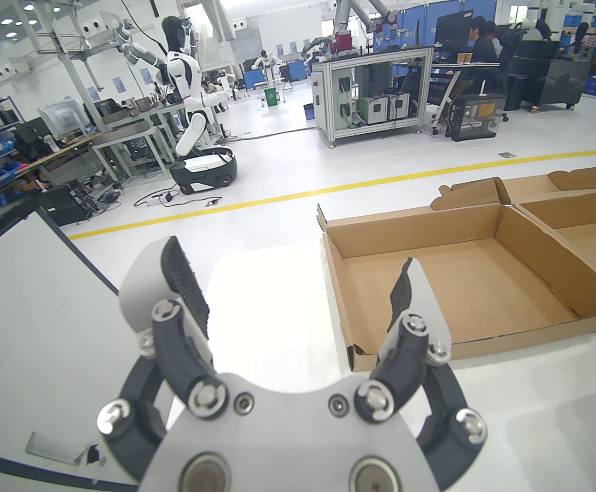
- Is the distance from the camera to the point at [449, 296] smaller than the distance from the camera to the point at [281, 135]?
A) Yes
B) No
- A)
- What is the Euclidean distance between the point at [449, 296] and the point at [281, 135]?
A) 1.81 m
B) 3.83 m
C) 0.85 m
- B)
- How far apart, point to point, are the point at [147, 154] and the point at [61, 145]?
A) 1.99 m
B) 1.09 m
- B)
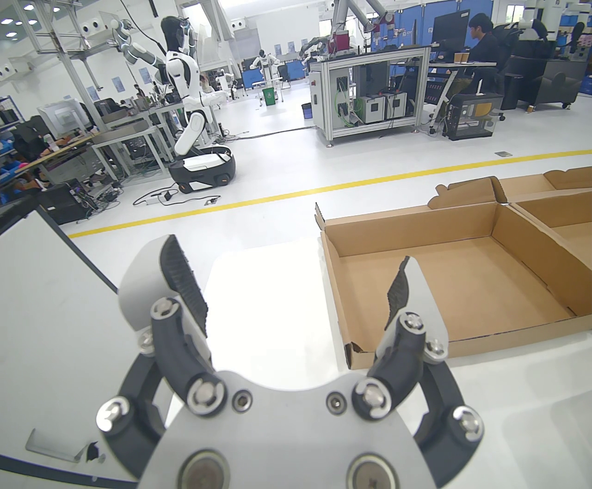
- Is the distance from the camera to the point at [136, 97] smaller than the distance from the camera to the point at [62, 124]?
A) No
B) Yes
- A)
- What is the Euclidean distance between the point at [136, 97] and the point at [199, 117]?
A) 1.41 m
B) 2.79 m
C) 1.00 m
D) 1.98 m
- B)
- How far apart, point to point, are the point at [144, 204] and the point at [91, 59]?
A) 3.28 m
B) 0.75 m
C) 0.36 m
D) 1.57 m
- A)
